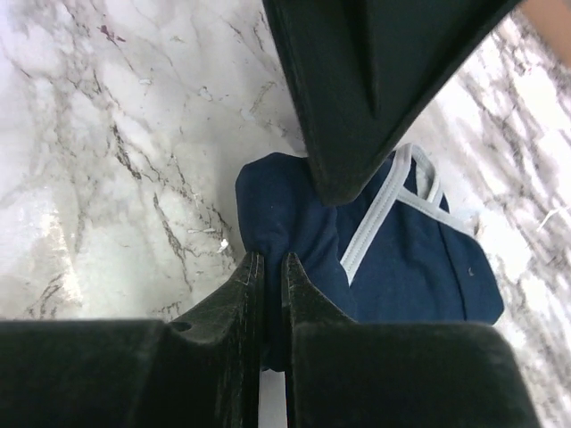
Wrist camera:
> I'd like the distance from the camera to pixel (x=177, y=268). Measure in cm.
approx. 15.5 centimetres
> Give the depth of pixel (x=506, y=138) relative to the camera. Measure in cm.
approx. 23.6 centimetres
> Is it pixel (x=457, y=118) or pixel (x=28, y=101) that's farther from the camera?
pixel (x=457, y=118)
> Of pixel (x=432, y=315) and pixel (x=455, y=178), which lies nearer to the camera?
pixel (x=432, y=315)
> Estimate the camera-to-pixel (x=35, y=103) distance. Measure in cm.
approx. 16.1 centimetres
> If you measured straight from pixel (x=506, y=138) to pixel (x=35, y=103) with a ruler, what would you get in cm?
approx. 27.7 centimetres
